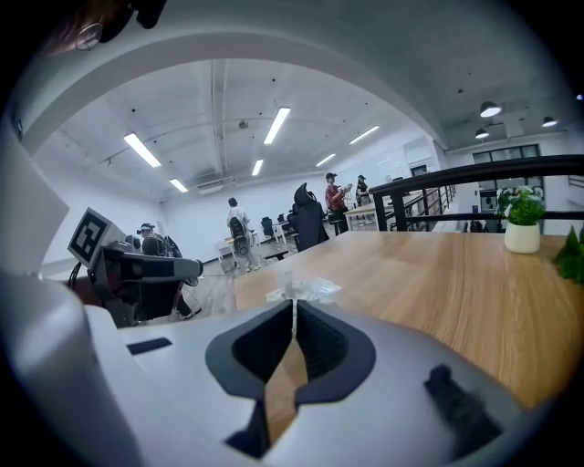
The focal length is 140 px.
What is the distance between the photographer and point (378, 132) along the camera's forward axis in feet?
12.790

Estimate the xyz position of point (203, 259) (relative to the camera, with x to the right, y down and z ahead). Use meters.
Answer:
(-3.551, 1.006, 4.651)

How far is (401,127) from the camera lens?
308.8cm

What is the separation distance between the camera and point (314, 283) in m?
0.328

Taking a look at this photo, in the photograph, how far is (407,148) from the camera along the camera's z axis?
3.453 m

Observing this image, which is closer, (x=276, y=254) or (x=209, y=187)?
(x=276, y=254)

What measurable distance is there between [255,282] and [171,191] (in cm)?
603.7

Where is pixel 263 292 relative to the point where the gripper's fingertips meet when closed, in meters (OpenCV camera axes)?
(-0.107, 0.153, 0.345)

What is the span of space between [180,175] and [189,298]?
13.028 ft

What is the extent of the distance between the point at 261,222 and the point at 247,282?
194.89 inches

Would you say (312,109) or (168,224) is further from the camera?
(168,224)

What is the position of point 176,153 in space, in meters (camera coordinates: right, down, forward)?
(-3.141, -2.099, 2.654)

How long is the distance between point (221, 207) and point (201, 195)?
938mm

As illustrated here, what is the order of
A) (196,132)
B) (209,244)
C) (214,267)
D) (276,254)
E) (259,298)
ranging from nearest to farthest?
(259,298) < (276,254) < (196,132) < (214,267) < (209,244)

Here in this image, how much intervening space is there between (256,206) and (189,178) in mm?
2801

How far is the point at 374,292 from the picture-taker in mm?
296

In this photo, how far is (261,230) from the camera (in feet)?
17.639

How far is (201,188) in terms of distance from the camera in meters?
4.420

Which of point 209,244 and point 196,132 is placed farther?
point 209,244

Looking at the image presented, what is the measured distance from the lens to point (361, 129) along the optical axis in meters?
4.032

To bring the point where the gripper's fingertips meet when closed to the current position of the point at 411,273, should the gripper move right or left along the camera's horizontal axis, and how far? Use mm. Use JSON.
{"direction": "right", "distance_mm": 320}

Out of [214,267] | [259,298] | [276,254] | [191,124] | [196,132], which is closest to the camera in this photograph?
[259,298]

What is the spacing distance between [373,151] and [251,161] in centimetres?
478.4

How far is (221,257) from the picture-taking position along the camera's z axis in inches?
187.38

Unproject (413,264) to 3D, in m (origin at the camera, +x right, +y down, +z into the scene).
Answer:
(0.354, 0.093, 0.335)

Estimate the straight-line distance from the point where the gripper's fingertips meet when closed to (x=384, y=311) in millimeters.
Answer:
247

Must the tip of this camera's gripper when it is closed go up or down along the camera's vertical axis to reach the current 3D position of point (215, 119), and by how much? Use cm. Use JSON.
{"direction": "up", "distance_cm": 245.2}
